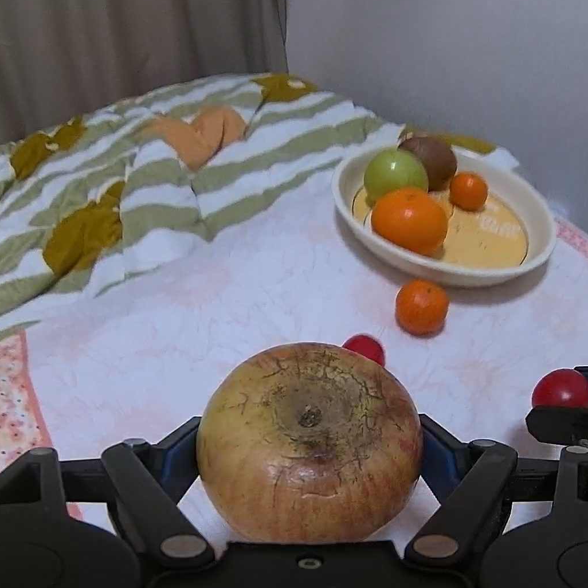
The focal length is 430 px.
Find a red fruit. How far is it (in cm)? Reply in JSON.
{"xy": [561, 386], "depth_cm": 17.5}
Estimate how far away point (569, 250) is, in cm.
35.2
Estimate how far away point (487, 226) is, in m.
0.360
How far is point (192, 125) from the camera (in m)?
0.849
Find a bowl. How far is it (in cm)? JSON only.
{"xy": [504, 184], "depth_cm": 38.0}
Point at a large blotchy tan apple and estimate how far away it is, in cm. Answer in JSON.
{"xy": [309, 441], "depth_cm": 10.9}
